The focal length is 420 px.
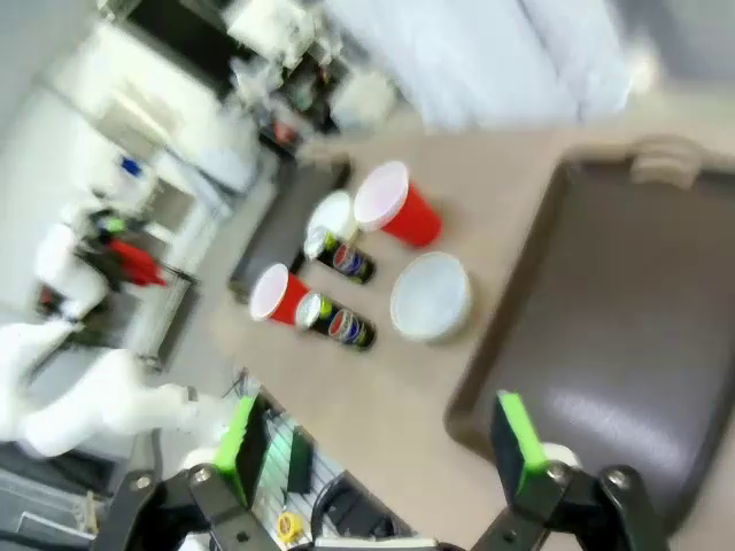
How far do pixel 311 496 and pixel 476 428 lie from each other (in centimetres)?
47.9

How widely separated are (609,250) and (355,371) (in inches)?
15.40

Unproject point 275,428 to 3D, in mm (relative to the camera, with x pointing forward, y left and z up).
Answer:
(925, 220, -341)

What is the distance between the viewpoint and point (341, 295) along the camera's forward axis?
0.721 meters

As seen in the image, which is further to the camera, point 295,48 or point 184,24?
point 184,24

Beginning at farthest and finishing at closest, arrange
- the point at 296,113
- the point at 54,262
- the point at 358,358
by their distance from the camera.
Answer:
the point at 296,113
the point at 54,262
the point at 358,358

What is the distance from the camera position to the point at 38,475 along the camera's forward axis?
110.13 inches

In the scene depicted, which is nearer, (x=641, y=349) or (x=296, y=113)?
(x=641, y=349)

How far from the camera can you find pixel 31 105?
9.500 ft

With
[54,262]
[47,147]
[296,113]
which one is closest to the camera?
[54,262]

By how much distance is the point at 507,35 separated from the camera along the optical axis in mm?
542

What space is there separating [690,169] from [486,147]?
13.00 inches

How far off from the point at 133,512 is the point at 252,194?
4.710 metres

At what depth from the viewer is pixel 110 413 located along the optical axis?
73.8 cm

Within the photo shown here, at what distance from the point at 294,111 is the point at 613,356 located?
296.1 centimetres

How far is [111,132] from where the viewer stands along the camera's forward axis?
3.503 metres

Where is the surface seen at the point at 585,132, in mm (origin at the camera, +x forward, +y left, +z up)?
(492, -297, 208)

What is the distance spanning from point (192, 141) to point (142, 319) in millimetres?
1994

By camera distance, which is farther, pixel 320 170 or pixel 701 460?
pixel 320 170

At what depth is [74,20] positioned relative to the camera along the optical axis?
2.677m

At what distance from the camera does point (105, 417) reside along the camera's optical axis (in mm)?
738

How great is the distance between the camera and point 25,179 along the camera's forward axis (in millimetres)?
3047

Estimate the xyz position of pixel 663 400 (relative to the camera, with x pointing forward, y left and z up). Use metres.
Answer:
(0.304, -0.270, -0.106)
